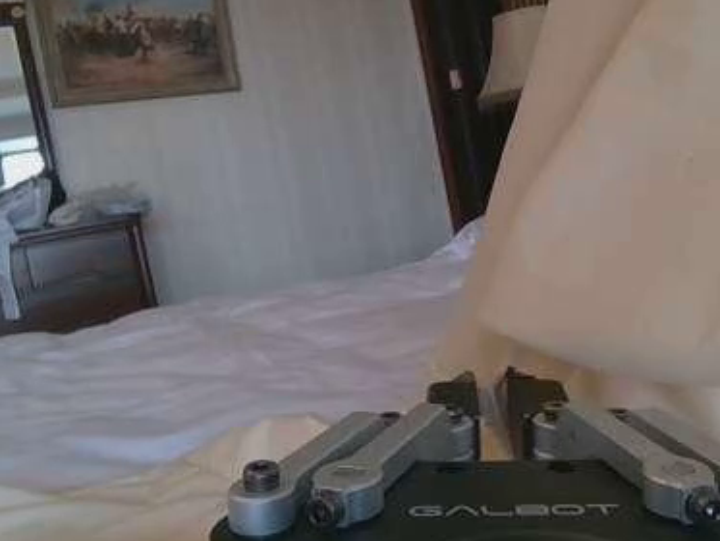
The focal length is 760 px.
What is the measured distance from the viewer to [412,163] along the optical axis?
394.1 cm

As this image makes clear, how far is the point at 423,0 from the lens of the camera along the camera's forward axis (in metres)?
3.835

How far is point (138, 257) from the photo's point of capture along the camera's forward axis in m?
3.023

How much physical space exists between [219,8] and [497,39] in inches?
59.63

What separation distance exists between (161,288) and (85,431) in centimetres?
295.9

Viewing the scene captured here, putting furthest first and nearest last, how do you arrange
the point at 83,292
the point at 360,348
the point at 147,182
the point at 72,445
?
the point at 147,182 → the point at 83,292 → the point at 360,348 → the point at 72,445

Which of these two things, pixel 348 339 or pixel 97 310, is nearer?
pixel 348 339

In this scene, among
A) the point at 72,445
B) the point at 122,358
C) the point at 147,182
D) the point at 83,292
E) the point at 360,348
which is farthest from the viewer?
the point at 147,182

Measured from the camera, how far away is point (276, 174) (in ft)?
12.117

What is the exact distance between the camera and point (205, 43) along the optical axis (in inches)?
140.26

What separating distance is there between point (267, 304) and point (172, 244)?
2.282m

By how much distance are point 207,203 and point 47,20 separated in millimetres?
1017

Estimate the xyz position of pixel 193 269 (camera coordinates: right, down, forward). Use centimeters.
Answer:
(-74.2, -1.0, 356.4)

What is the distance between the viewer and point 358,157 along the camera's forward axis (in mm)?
3839

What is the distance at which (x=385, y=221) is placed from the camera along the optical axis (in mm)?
3889

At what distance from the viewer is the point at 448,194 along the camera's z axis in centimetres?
398.2

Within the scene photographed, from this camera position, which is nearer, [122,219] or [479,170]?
[122,219]

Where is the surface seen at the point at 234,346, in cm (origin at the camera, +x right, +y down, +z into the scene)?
(-14.8, 9.0, 94.3)

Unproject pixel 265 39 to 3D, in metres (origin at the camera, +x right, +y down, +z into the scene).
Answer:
(-0.451, -1.113, 3.667)

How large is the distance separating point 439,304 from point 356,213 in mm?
2858

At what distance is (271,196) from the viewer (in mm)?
3687

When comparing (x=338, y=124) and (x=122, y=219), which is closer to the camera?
(x=122, y=219)

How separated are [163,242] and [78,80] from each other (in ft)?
2.568
